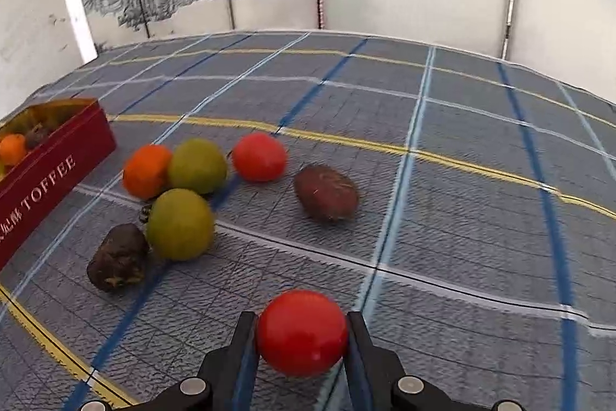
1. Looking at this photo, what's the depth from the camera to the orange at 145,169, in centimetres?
About 19.3 cm from the camera.
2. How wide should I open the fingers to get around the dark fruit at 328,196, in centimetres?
Around 3.4 cm across.
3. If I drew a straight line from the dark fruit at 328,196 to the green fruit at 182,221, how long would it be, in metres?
Somewhere around 0.074 m.
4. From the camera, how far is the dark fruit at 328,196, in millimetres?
Roughly 170 mm.
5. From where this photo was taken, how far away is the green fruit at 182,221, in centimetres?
15.6 cm or so.
